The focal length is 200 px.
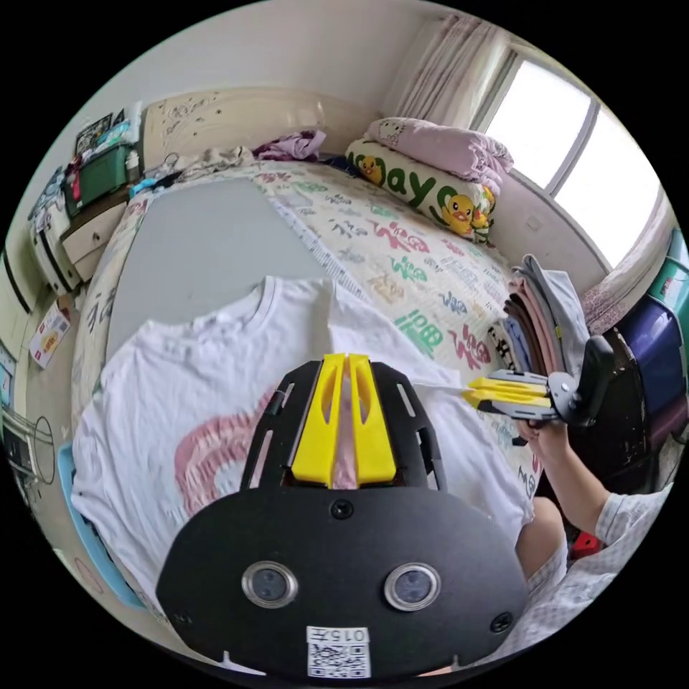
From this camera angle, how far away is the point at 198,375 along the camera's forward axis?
0.753ft

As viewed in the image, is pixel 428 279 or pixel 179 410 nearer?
pixel 179 410

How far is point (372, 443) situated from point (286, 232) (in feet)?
1.789

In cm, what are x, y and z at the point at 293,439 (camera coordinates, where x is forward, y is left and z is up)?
(7.1, 2.1, -3.3)

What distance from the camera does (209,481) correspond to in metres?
0.170

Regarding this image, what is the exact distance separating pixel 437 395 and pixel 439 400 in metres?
0.011

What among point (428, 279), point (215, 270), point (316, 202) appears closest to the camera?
point (215, 270)

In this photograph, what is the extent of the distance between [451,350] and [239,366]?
40.2 cm

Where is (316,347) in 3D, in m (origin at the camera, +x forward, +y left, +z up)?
(0.299, 0.047, 0.007)

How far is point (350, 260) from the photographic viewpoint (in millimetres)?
467

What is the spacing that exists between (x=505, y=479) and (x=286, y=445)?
0.432 meters

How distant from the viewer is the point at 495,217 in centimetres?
101.4

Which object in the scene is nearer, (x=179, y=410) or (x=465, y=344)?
(x=179, y=410)

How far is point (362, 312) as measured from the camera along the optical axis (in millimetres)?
347

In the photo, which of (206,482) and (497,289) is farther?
(497,289)

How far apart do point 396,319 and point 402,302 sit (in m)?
0.061

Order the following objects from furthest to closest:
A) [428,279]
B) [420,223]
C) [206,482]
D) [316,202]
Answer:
[420,223] → [316,202] → [428,279] → [206,482]

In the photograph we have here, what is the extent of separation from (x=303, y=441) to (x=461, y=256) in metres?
0.952

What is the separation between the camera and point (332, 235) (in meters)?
0.519

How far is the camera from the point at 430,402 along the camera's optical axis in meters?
0.306

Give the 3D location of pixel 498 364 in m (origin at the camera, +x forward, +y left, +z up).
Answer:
(0.429, -0.388, -0.032)

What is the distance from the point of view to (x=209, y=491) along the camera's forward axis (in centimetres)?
16.4

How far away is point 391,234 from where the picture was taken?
62.1cm
